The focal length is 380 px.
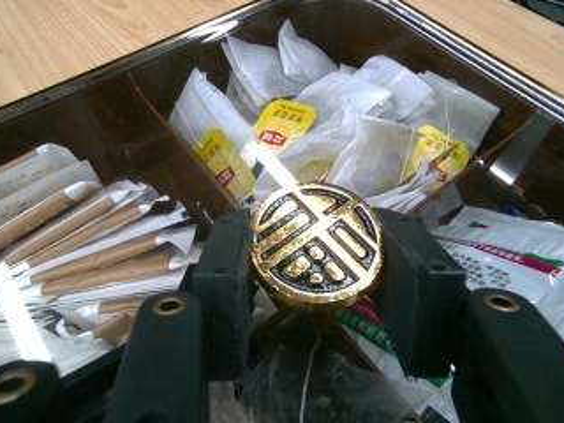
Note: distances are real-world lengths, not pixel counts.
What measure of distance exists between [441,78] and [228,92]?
0.100 metres

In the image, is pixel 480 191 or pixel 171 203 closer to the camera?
pixel 171 203

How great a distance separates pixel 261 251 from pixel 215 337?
0.086 feet

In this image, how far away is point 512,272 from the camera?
133 millimetres

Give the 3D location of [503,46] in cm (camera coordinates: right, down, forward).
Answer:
(15.7, -11.7, 27.2)

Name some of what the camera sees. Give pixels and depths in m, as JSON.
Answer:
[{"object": "round gold knob", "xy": [316, 242], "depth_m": 0.092}, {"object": "dividers", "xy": [161, 133], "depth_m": 0.162}]

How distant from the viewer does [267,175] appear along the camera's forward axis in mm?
145

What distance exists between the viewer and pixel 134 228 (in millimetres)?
144

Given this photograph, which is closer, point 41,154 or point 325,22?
point 41,154

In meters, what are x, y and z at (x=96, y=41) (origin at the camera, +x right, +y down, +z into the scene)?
(-0.135, -0.123, 0.274)

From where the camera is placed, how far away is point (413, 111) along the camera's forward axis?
0.171m

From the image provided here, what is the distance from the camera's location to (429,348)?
0.073 meters

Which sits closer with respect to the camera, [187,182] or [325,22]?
[187,182]

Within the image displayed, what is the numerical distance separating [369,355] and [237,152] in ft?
0.305

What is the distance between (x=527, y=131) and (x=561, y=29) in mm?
187

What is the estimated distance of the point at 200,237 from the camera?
0.146 m

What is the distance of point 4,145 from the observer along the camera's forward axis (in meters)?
0.152

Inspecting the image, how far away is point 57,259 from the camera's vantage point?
13.6cm
